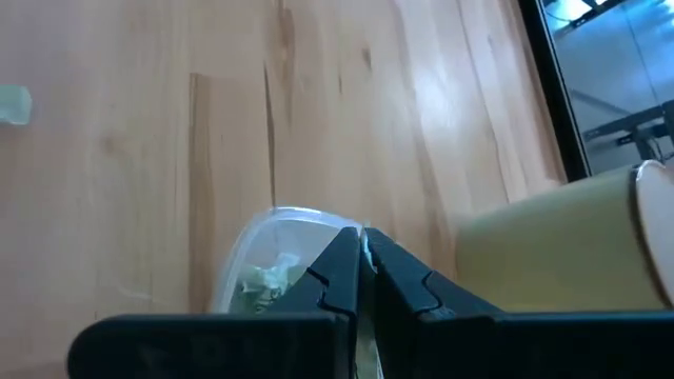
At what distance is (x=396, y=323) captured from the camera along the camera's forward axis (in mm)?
74

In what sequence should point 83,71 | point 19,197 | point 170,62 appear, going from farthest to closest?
1. point 170,62
2. point 83,71
3. point 19,197

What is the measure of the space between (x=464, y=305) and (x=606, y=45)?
4386mm

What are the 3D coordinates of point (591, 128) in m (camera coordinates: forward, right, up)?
(2.611, 1.966, 0.451)

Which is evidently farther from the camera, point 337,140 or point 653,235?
point 337,140

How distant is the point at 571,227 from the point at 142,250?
0.721 ft

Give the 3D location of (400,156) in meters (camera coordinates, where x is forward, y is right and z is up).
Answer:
(0.254, 0.048, 0.023)

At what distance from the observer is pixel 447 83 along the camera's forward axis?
1.016ft

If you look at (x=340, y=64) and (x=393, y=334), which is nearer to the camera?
(x=393, y=334)

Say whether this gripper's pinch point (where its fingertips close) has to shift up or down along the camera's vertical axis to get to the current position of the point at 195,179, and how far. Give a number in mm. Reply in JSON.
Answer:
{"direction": "up", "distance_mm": 23}

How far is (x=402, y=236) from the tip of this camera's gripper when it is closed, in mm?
131

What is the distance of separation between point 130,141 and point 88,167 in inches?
0.82

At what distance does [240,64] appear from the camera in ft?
0.666

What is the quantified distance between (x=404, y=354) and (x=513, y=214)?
0.635 ft

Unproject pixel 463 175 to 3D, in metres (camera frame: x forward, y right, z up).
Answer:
(0.288, 0.108, 0.010)

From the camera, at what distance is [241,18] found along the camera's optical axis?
21.2 centimetres

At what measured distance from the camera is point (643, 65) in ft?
12.093

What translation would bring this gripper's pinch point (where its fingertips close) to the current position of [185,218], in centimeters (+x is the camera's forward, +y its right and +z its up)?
(5.6, -8.3, 0.4)

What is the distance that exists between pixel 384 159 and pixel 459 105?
0.378 feet

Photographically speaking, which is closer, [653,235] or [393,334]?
[393,334]

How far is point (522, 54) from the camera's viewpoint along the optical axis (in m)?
0.410

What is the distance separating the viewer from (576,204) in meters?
0.191

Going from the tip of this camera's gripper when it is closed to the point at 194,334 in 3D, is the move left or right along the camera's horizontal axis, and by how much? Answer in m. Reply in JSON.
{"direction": "left", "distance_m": 0.025}

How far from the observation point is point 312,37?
0.784ft

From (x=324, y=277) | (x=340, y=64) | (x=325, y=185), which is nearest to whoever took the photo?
(x=324, y=277)

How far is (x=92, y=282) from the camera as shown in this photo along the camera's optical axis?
5.50 inches

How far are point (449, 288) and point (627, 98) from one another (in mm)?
4243
